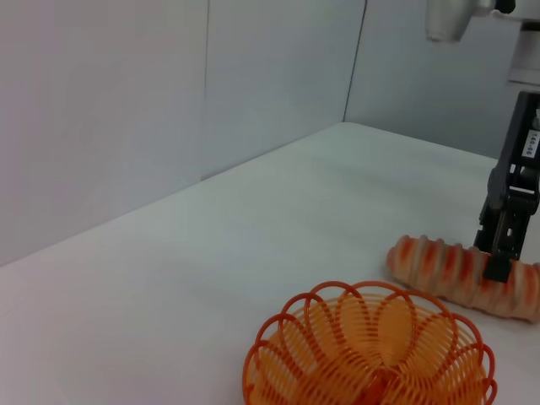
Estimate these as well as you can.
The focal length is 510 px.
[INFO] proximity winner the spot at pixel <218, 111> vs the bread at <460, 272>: The bread at <460, 272>.
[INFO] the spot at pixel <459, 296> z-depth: 421 mm.
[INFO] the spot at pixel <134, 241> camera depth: 473 mm.
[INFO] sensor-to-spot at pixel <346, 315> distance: 365 mm.
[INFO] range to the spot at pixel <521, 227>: 396 mm.
